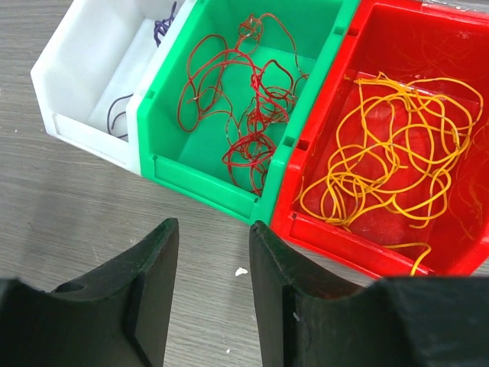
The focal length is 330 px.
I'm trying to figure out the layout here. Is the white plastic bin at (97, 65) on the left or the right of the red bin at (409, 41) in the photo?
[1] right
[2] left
[2]
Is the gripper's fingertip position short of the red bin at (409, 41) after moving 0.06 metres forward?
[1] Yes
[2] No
[1]
